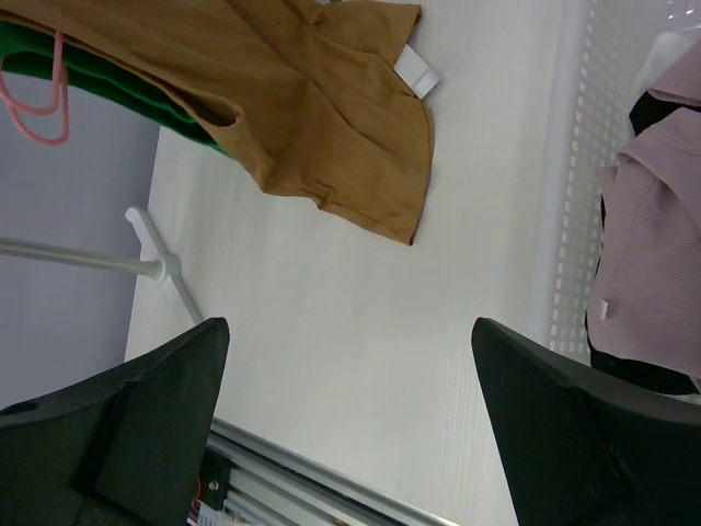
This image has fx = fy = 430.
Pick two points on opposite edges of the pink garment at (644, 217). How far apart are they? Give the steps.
Physical size ≈ 14.5 cm
Edge pixels: (644, 132), (644, 361)
Size in the image = 361 - 132 = 229 px
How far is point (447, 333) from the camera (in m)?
0.425
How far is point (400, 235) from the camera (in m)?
0.463
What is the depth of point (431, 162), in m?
0.458
